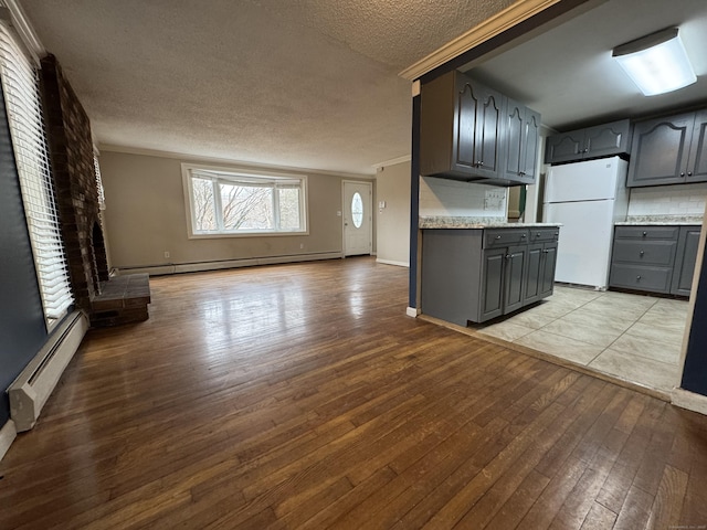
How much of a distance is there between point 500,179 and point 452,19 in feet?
5.26

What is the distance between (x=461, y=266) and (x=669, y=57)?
90.9 inches

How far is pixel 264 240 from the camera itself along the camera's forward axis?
250 inches

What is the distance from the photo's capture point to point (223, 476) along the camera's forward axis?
3.53ft

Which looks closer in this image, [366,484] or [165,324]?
[366,484]

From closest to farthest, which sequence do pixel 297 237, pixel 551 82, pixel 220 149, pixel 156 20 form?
pixel 156 20
pixel 551 82
pixel 220 149
pixel 297 237

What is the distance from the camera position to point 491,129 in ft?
8.58

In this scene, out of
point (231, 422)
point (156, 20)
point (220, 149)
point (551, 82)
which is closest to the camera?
point (231, 422)

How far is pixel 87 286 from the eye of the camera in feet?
8.38

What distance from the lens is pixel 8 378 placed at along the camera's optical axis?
4.25 ft

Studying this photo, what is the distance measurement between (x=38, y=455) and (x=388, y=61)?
319 centimetres

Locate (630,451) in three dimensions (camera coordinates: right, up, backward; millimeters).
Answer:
(1169, -786, -1178)

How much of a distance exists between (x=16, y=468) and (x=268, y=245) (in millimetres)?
5487

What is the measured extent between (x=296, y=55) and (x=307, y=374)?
243 cm

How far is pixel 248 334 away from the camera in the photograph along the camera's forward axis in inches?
98.0

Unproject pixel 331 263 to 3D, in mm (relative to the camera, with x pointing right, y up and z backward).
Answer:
(-516, 40, -6676)

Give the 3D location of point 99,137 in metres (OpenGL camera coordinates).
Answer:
(-3.91, 1.97, -4.30)

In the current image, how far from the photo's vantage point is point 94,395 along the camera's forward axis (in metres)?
1.60

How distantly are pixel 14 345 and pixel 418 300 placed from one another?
9.03ft

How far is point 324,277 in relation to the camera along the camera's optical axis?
4.96 metres

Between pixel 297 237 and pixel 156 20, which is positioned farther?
pixel 297 237

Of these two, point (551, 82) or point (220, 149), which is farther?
point (220, 149)

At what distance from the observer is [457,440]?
1246 millimetres
